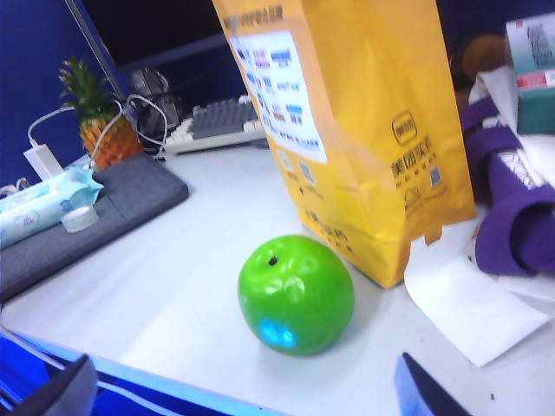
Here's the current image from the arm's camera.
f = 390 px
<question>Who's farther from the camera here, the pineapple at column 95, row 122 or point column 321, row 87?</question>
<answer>the pineapple at column 95, row 122</answer>
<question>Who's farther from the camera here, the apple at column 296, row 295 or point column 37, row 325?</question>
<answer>point column 37, row 325</answer>
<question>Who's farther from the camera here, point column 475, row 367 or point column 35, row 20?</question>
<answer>point column 35, row 20</answer>
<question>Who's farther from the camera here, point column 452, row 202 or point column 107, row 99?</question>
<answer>point column 107, row 99</answer>
